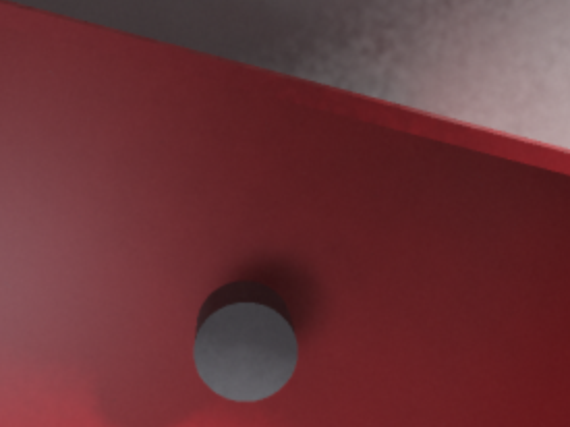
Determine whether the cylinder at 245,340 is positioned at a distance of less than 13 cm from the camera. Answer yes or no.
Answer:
No.
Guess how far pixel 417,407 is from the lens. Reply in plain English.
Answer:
Around 23.2 cm.
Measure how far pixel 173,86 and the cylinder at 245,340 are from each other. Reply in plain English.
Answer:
Straight line: 6.0 cm.
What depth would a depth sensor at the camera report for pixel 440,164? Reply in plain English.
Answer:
22.2 cm from the camera.
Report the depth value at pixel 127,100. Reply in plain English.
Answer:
Looks like 21.5 cm.
